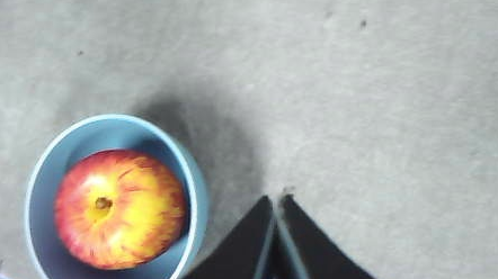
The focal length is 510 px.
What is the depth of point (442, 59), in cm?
31.7
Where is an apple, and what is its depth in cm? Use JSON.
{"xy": [119, 206], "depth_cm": 30.2}
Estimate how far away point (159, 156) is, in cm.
36.5
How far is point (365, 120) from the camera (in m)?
0.327
